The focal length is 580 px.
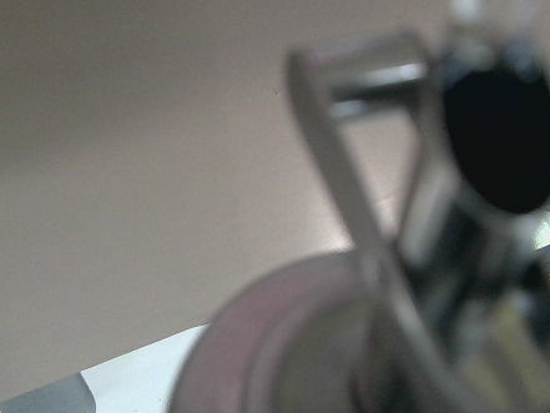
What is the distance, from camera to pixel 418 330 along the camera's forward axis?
0.529ft

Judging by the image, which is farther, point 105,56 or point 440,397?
point 105,56

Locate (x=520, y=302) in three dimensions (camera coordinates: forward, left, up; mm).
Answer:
(203, -87, -34)

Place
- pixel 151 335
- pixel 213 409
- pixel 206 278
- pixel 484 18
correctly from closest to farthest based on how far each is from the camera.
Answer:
pixel 213 409, pixel 484 18, pixel 206 278, pixel 151 335

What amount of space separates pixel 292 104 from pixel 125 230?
0.392 meters

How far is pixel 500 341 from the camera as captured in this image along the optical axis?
0.208 m

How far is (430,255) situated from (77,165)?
32.5 cm

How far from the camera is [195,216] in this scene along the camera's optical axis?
1.928 feet

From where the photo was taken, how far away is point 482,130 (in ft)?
0.436

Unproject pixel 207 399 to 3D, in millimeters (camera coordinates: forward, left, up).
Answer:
(228, 27, -77)

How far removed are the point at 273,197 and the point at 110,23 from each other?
0.349 metres

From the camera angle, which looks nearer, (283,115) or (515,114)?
(515,114)

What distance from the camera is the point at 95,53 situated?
0.313 meters

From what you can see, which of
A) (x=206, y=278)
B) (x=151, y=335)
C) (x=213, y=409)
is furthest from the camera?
(x=151, y=335)

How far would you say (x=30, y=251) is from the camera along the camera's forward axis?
51.3 cm

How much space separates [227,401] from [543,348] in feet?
0.393

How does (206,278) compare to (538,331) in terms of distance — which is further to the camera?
(206,278)

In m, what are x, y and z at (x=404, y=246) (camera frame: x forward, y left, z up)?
(0.150, -0.034, -0.010)

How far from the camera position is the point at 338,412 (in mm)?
213

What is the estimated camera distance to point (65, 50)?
0.995 feet

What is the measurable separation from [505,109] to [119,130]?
305 mm

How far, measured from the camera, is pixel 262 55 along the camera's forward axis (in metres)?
0.375

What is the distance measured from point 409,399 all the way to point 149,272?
55.8 centimetres
